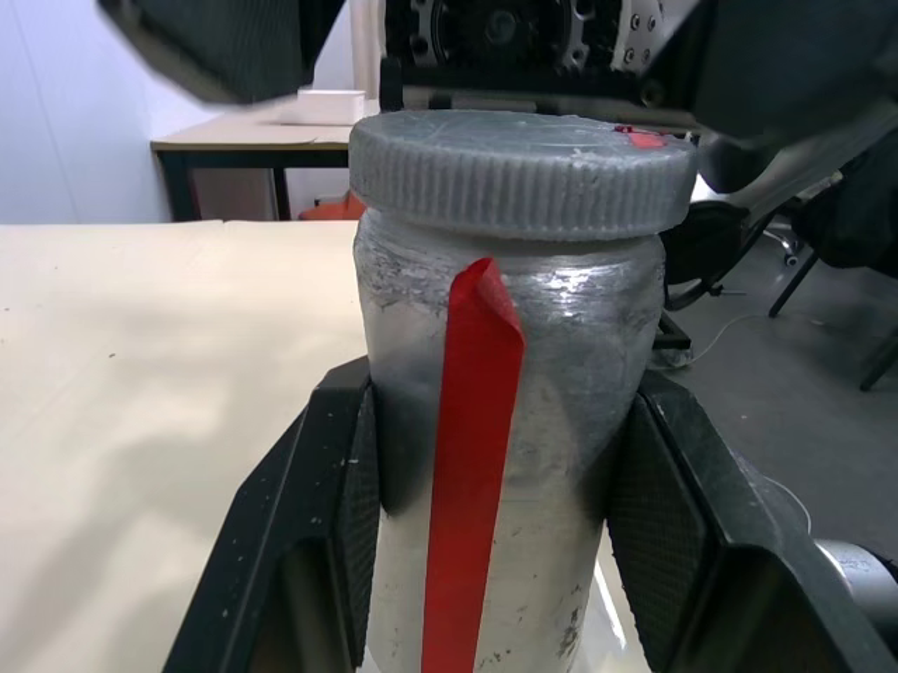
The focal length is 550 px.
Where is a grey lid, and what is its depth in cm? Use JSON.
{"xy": [494, 174], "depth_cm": 6.1}
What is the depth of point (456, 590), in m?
0.083
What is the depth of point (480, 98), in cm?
11.0
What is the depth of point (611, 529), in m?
0.087
